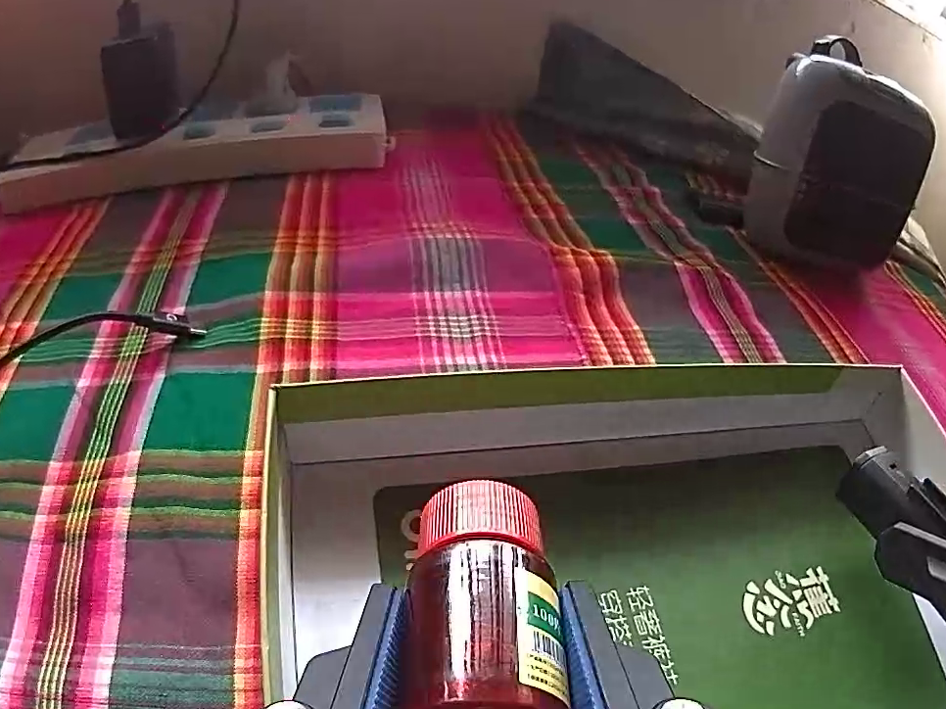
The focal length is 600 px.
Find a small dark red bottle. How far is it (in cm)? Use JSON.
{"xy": [485, 675], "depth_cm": 9.2}
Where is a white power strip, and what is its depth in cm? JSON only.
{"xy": [332, 130], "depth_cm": 30.9}
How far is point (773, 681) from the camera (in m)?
0.155
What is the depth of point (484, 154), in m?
0.363
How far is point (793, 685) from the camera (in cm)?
15.5
